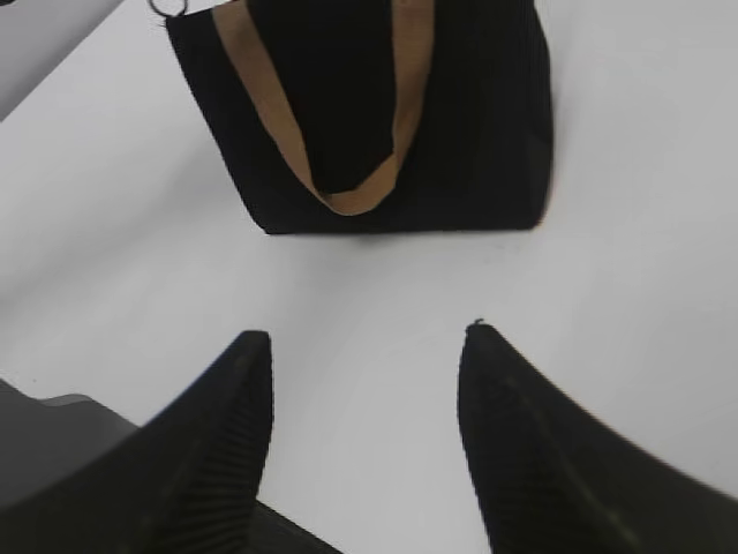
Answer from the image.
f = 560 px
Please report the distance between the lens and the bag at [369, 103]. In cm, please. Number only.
38.6
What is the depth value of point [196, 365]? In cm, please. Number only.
47.6
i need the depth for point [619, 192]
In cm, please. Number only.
42.7
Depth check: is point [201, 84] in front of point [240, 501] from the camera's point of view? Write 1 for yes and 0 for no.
0
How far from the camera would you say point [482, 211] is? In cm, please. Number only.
42.3
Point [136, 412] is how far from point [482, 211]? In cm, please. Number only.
32.4
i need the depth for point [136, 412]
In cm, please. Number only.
46.9
